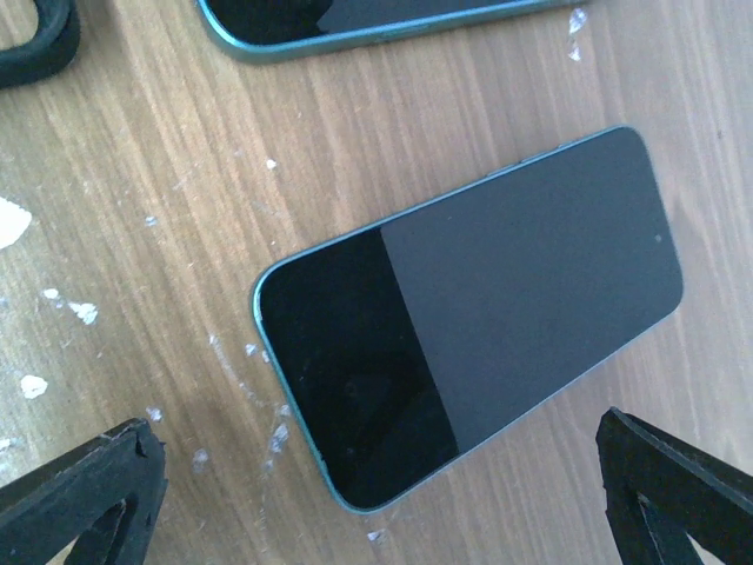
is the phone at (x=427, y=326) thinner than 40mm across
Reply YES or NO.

NO.

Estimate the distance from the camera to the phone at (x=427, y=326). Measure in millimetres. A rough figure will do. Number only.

128

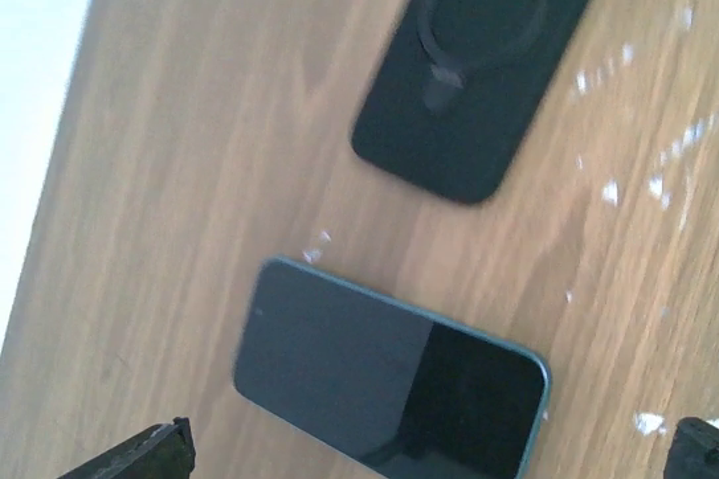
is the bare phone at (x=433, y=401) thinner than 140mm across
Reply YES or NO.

YES.

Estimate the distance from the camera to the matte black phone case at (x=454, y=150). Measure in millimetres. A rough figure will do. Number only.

206

